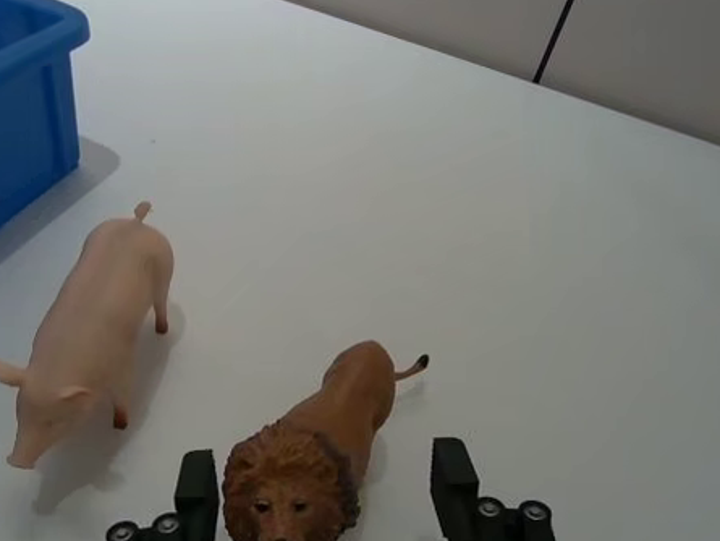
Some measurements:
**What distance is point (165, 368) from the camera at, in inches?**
9.0 in.

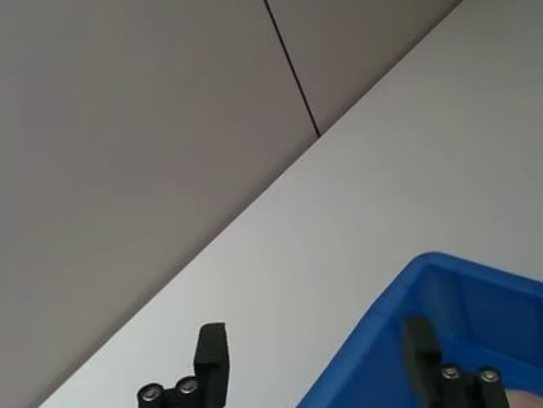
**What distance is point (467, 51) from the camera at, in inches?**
25.2 in.

